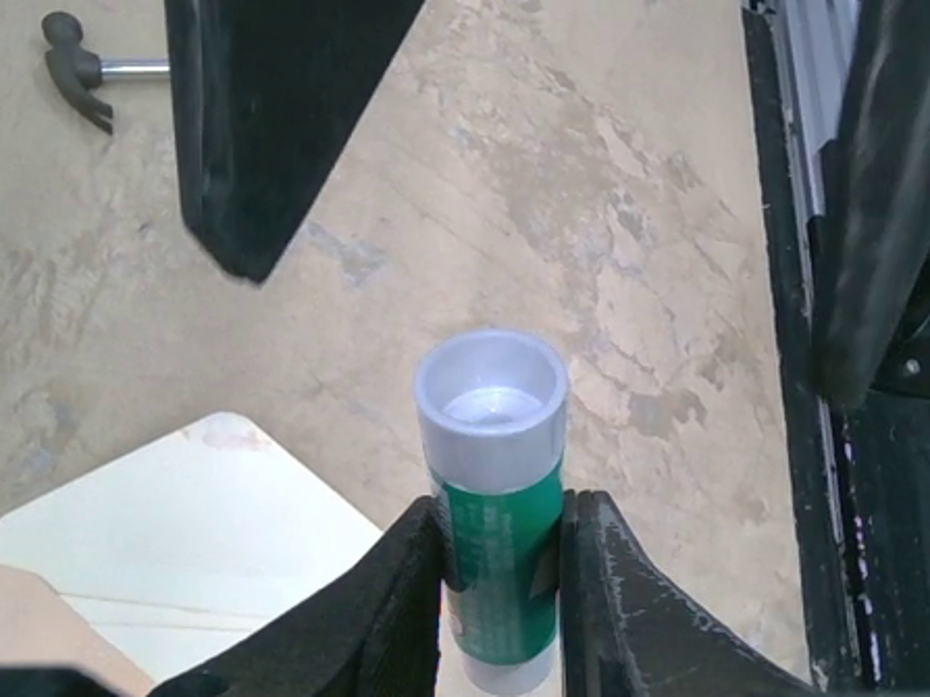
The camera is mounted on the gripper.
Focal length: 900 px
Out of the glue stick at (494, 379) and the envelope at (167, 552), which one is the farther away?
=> the envelope
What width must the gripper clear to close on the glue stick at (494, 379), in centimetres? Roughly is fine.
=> approximately 2 cm
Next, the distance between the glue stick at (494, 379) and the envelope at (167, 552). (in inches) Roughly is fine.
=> approximately 11 in
